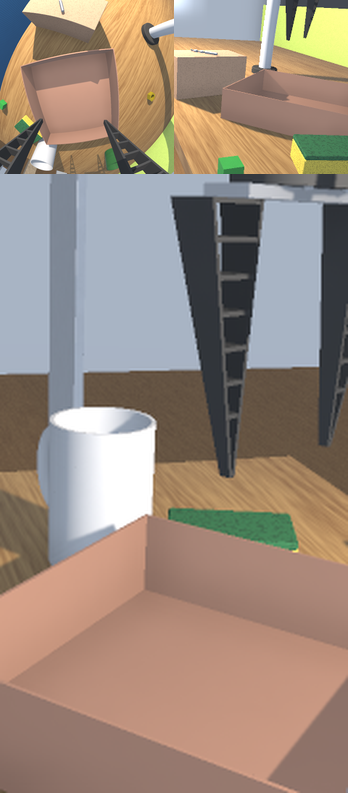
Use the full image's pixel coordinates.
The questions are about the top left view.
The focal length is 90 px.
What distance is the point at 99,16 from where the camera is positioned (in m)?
0.14

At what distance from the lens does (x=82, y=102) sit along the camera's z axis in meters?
0.27

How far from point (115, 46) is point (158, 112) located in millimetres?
369

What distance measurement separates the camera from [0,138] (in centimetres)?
26.1

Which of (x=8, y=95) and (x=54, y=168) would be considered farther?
(x=54, y=168)

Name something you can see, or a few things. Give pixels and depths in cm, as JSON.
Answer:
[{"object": "sponge", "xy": [25, 125], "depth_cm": 22.5}, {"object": "bin", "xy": [73, 95], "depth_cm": 26.0}, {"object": "box", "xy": [68, 21], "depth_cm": 13.9}, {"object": "cup", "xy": [110, 160], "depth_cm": 26.7}, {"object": "block", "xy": [2, 104], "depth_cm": 21.2}, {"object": "nut", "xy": [149, 95], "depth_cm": 28.7}]

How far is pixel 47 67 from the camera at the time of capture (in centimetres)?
23.4

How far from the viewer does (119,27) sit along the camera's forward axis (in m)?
0.24

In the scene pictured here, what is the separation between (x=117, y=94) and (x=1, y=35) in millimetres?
615

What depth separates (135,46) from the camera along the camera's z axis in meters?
0.26

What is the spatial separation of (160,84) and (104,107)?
0.28m

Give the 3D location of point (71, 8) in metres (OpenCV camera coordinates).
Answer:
(-0.027, -0.157, 0.131)

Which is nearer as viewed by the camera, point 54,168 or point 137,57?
point 137,57

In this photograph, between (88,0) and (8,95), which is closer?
(88,0)

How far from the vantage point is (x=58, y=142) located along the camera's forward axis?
0.768 ft

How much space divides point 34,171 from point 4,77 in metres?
1.52

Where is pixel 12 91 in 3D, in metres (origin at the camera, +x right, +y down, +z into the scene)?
(-0.256, 0.017, 0.233)

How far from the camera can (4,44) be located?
33.3cm
